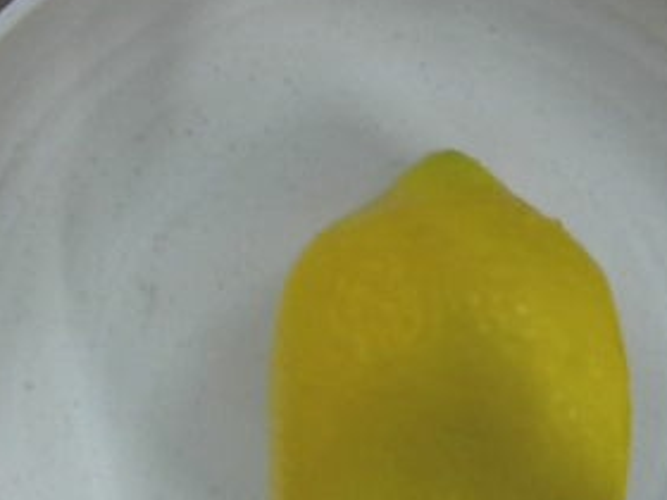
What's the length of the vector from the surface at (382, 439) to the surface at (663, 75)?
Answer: Around 3.6 inches.
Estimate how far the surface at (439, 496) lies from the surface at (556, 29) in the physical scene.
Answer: About 3.5 inches, straight-line.
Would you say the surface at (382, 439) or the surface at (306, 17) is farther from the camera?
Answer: The surface at (306, 17) is the farther one.
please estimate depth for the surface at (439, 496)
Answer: It's 6.2 inches away.
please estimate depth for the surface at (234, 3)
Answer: Estimated at 7.6 inches.
